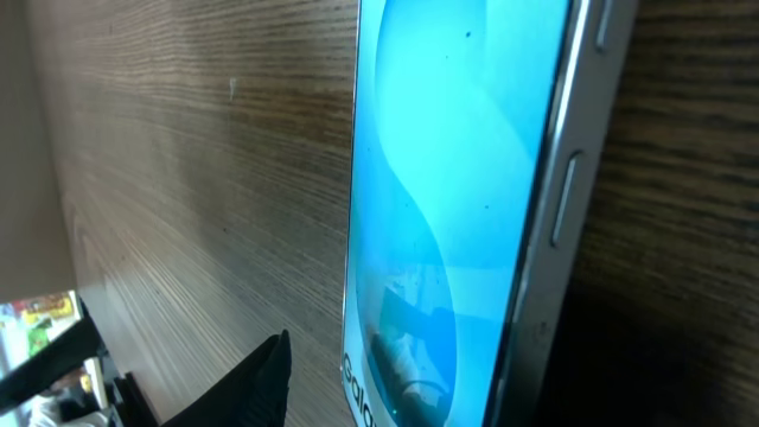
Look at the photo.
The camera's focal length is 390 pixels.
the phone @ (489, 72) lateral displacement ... 17mm to the right
